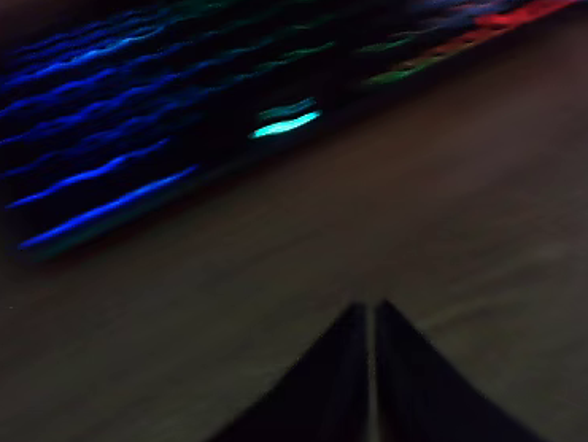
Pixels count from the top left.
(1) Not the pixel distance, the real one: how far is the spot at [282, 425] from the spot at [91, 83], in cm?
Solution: 30.2cm
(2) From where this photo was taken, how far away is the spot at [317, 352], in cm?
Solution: 11.0cm
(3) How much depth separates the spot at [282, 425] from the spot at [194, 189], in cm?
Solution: 25.5cm
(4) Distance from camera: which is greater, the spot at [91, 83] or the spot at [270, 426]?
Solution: the spot at [91, 83]
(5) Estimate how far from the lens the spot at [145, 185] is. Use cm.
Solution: 32.9cm
